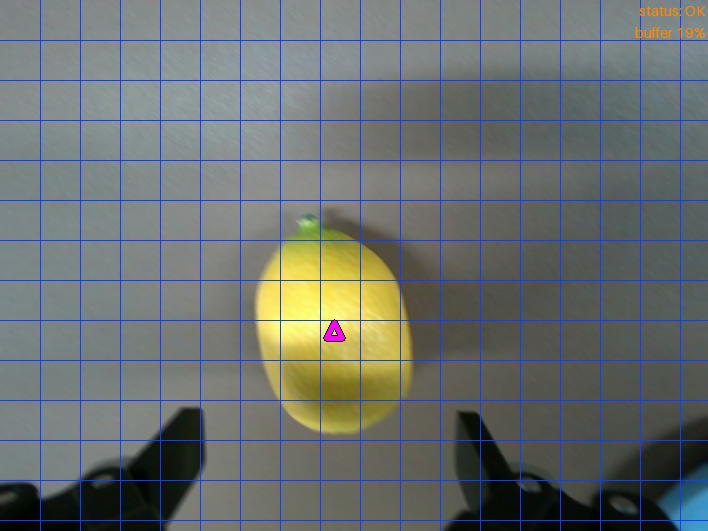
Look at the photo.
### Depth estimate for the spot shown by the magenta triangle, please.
15.4 centimeters

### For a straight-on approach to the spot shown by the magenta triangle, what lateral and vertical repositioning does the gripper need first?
Right: 0.2 centimeters / up: 4.1 centimeters

